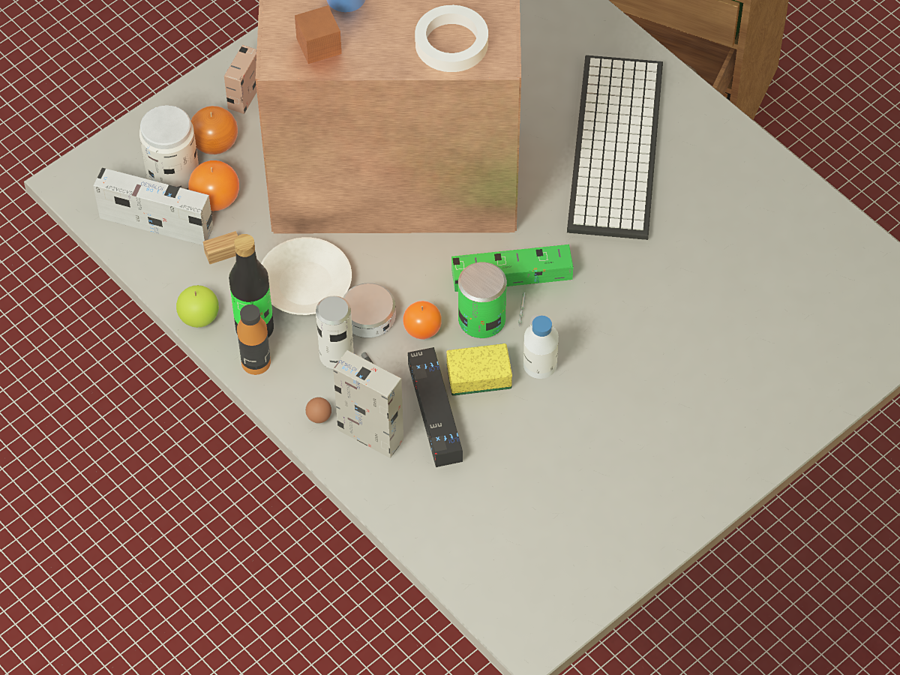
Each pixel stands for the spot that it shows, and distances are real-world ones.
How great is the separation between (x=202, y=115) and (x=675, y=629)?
52.36 inches

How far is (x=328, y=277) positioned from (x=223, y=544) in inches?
36.27

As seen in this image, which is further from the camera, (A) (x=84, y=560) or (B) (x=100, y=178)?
(A) (x=84, y=560)

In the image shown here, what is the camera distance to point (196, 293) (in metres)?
4.01

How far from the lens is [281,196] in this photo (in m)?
4.06

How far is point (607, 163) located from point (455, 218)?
27.6 cm

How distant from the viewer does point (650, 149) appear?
13.820 feet

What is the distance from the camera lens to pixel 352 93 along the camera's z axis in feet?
12.60

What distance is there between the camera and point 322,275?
13.425ft

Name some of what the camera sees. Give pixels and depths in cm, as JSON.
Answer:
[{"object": "sponge", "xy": [478, 369], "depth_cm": 395.5}, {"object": "box", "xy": [153, 206], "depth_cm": 407.9}]

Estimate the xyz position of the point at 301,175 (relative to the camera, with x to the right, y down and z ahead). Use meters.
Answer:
(-0.230, -0.250, 4.012)

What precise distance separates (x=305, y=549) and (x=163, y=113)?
1.06 m

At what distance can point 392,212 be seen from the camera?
13.432 ft

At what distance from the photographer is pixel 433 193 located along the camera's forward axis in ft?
13.29

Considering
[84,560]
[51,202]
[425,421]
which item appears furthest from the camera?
[84,560]

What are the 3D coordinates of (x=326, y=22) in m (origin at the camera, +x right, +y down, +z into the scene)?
(-0.181, -0.462, 3.806)

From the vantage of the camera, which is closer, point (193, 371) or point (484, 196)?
point (484, 196)

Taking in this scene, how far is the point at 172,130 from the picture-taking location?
409.2 cm
